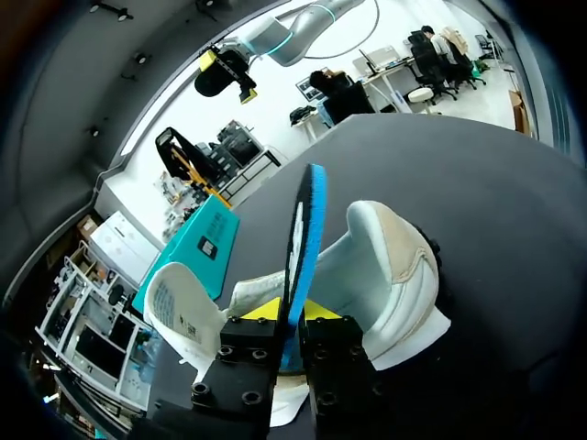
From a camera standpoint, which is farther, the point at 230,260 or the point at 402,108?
the point at 402,108

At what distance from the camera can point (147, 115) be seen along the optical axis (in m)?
1.98

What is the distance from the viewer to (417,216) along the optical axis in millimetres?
203

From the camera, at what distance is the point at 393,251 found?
83 millimetres

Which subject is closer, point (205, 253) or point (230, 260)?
point (205, 253)

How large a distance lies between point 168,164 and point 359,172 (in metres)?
2.38

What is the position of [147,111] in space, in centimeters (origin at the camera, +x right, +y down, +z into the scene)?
(-219.6, -172.3, 193.5)

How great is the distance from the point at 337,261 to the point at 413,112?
10.542 ft

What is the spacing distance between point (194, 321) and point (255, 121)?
3014 mm

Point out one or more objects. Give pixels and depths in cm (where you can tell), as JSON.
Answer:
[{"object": "blue insole", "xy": [307, 221]}, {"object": "white tongue", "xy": [179, 307], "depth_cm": 10.6}]

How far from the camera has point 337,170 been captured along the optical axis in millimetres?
448

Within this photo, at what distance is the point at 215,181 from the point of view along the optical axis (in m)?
2.45

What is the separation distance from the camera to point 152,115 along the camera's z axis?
2094mm

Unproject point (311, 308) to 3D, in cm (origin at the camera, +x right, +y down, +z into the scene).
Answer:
(1.0, 4.5, 9.7)

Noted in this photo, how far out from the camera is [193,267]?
37.0cm

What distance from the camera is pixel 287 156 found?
9.548ft

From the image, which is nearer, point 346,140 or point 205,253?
point 205,253

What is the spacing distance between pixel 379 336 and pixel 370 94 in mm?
3558
